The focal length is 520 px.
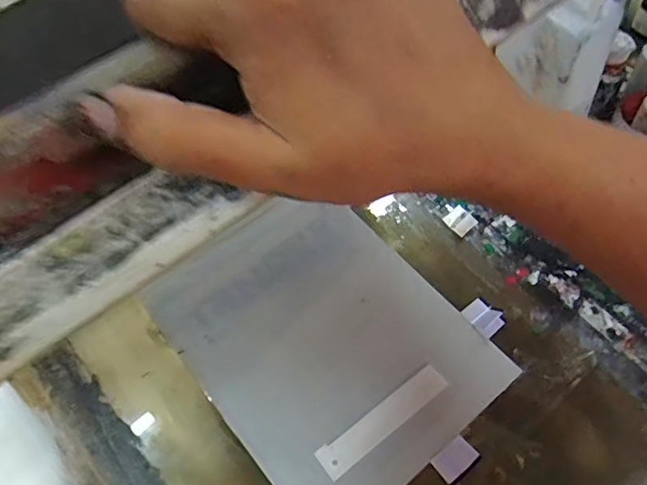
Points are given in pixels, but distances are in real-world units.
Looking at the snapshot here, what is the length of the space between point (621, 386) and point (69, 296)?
0.491m

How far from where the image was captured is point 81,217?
183mm

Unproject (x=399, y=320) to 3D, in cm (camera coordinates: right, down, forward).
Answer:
(8.2, 8.4, 54.1)

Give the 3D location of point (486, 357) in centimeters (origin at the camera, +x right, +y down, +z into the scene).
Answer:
(16.7, 11.8, 50.7)

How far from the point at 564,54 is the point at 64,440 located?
589 mm

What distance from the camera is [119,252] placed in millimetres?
188

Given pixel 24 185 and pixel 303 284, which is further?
pixel 303 284

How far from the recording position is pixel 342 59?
0.173 m

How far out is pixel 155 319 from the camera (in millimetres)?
583

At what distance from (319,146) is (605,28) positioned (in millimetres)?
405

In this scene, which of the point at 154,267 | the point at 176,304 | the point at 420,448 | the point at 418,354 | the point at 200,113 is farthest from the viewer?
the point at 176,304

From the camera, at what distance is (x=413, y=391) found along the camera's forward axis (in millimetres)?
505

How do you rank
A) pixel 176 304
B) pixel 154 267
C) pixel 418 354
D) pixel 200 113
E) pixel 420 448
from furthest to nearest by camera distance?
pixel 176 304 → pixel 418 354 → pixel 420 448 → pixel 154 267 → pixel 200 113

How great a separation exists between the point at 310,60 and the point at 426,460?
407 millimetres

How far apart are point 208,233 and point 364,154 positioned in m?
0.065

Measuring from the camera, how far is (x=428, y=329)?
0.533 metres

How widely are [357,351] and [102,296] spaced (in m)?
0.375

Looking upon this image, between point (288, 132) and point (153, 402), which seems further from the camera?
point (153, 402)

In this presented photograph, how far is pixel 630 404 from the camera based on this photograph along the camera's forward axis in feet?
1.508

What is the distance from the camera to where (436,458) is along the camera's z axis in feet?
1.513

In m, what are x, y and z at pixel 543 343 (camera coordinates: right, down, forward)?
(0.225, 0.103, 0.500)

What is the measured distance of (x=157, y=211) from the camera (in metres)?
0.190
